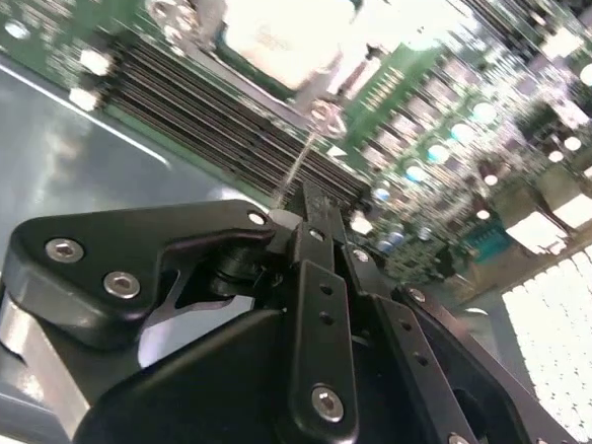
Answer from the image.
Q: Can you tell if the point at (211,99) is more than 300 millimeters away from the camera? Yes or no?
A: no
Q: What distance separates the point at (489,314) from the camera? Tell me briefly.
A: Around 214 millimeters.
Q: What depth does the camera see the point at (411,260) at? Tell me briefly.
A: Approximately 256 millimeters.
